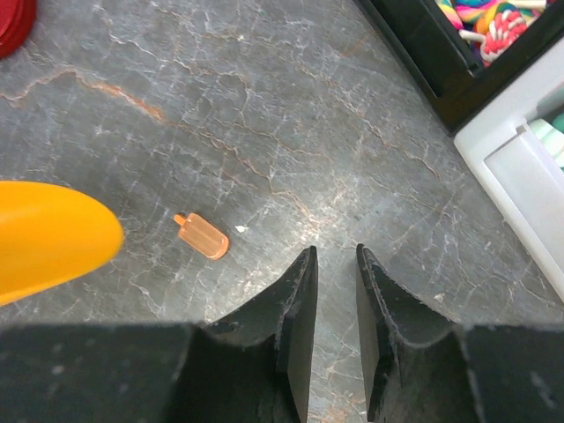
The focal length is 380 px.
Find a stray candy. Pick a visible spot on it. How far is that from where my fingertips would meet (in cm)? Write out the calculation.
Where the fingertips would meet: at (335, 255), depth ≈ 15.0 cm
Stray candy: at (200, 233), depth ≈ 19.9 cm
Forward = object depth − fingertip depth = 19.9 − 15.0 = 4.9 cm
Right of the fingertips ≈ -7.1 cm
Down from the fingertips ≈ -0.6 cm
Straight-line distance = √(forward² + right² + down²) = √(4.9² + (-7.1)² + (-0.6)²) = 8.6 cm
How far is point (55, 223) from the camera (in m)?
0.163
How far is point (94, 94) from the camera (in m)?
0.226
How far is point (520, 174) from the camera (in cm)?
14.2
